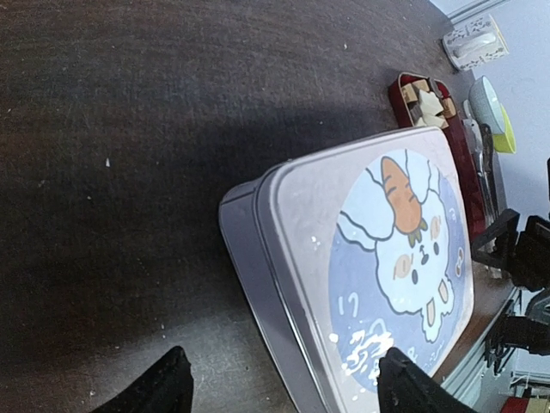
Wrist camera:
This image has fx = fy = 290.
Estimate depth: the surface at (418,194).
=> I'd say 177 mm.
Let me know the depth of the surface at (448,128).
=> Somewhere near 364 mm.
The surface at (114,252) is less than 200 mm from camera, true? Reply YES or NO.
=> YES
Please compare the surface at (195,18) and the surface at (452,116) and say which is nearer to the camera.
=> The surface at (195,18) is nearer the lens.
Depth of the surface at (309,150) from the viewer?
=> The depth is 214 mm.
What's the z-distance of the surface at (396,242) from the camera?
=> About 160 mm from the camera.
